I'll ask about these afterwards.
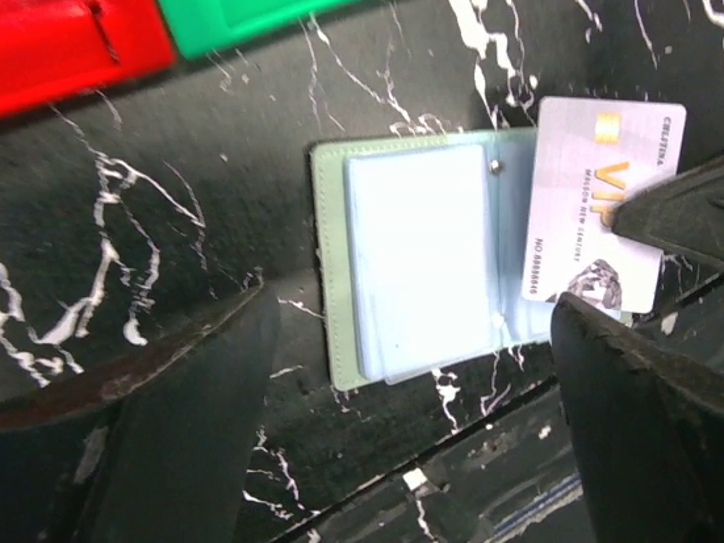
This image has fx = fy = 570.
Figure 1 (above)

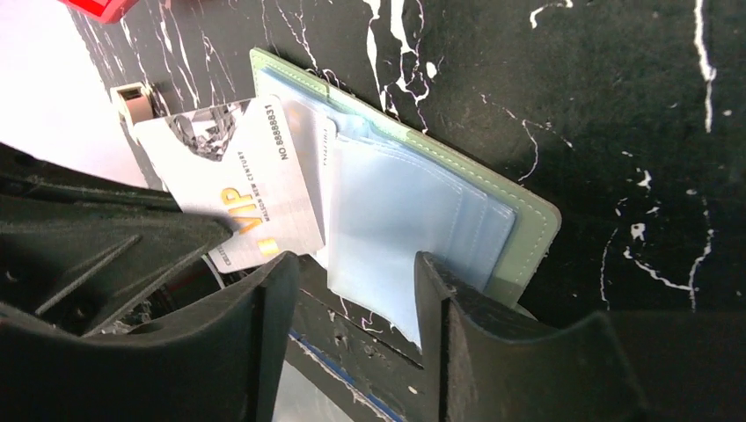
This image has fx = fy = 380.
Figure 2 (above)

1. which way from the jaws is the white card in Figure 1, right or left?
right
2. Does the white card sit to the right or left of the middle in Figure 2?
left
